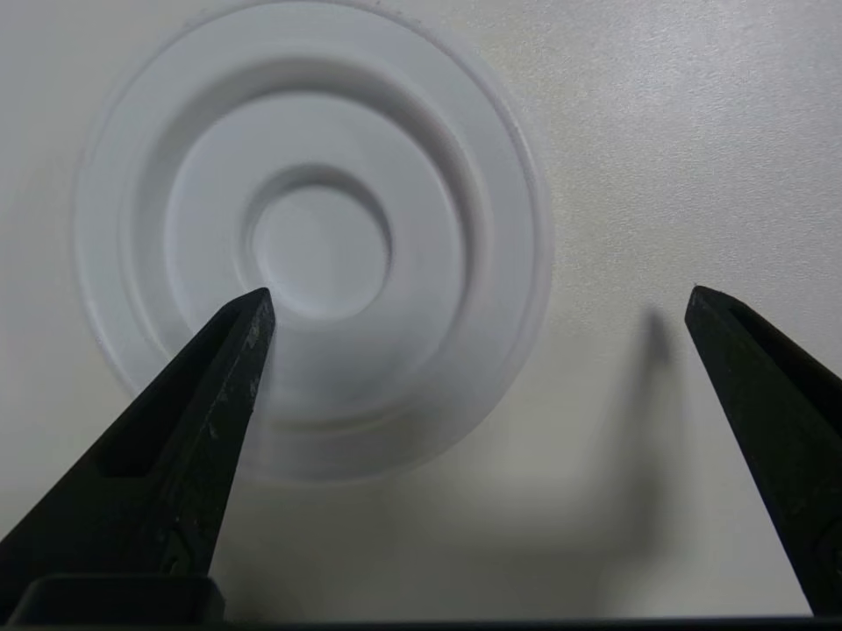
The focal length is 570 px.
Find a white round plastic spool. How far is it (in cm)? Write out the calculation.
Pixel: (311, 165)
Edges: (76, 241), (550, 241)
Span in pixels = 550 - 76 = 474 px
Actual span ≈ 10.2 cm
Distance = focal length * actual span / span in pixels = 570 * 10.2 / 474 = 12.3 cm
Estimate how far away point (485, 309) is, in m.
0.114
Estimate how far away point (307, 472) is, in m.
0.123
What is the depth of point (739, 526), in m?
0.144
